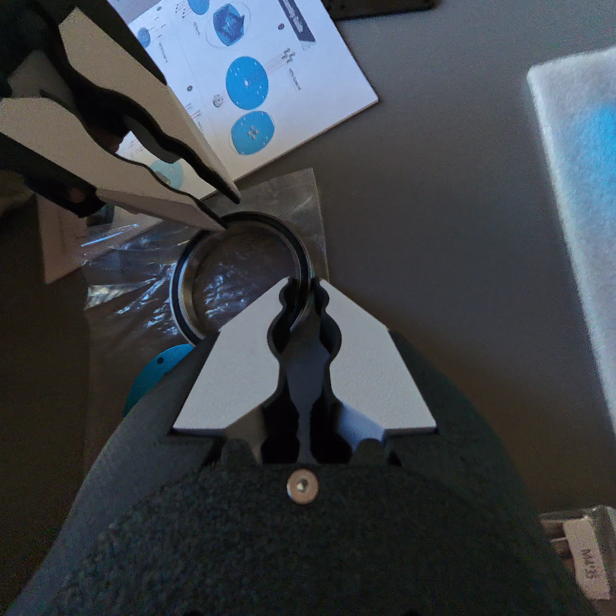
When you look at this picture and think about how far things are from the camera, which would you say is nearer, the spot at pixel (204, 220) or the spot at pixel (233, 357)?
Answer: The spot at pixel (233, 357), it seems.
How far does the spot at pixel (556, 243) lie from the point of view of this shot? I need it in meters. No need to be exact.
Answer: Somewhere near 0.13 m.
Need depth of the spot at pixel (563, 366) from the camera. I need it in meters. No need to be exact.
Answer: Around 0.12 m.
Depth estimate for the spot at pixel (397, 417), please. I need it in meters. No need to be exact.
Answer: About 0.07 m from the camera.
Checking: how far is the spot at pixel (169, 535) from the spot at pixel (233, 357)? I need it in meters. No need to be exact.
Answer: Estimated: 0.05 m.
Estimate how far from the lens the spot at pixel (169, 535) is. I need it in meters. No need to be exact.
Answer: Estimated at 0.04 m.
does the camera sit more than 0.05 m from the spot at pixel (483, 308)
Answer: Yes
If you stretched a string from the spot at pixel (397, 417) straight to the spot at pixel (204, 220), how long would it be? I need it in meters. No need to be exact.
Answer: roughly 0.15 m
